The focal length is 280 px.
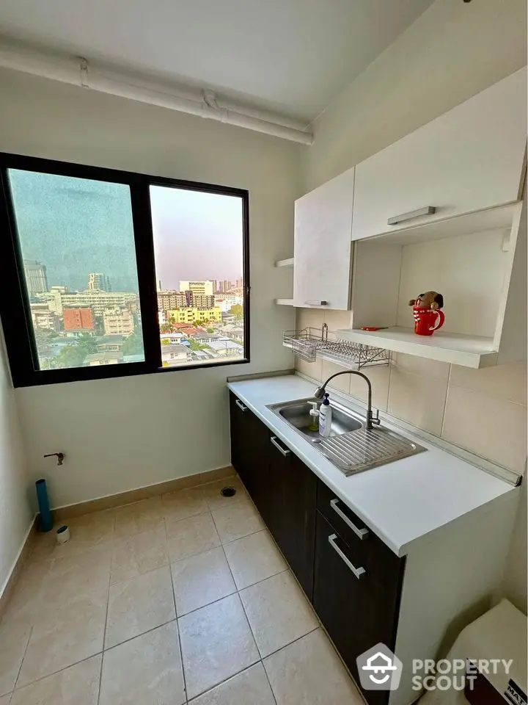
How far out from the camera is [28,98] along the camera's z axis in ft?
4.92

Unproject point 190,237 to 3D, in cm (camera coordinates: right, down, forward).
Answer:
(-53, -82, 200)

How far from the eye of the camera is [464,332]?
4.00ft

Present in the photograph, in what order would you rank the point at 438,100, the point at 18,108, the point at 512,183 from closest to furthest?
the point at 512,183, the point at 438,100, the point at 18,108

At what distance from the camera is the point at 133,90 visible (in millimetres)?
1519

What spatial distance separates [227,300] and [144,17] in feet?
4.76

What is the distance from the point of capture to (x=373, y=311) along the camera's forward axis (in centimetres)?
146

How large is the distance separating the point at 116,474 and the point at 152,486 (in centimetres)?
29

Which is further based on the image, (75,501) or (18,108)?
(75,501)

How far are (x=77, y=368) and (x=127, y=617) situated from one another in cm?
140

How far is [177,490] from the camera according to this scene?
2.25 metres

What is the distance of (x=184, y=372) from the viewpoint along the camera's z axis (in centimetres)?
211

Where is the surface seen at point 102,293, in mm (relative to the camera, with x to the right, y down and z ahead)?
(-1050, -383, 1817)

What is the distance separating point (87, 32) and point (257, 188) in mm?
1136

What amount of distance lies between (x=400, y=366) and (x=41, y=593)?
2254 mm

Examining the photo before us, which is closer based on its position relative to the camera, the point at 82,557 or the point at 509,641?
the point at 509,641

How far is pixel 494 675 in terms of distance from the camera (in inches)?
36.5

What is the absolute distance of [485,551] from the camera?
3.43ft

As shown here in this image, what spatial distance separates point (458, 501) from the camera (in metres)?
0.96

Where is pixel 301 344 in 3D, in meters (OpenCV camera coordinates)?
(0.26, -0.05, 1.98)

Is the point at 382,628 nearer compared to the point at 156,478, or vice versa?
the point at 382,628

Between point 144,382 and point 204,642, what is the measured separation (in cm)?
145

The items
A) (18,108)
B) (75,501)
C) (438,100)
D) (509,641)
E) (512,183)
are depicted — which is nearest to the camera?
(512,183)
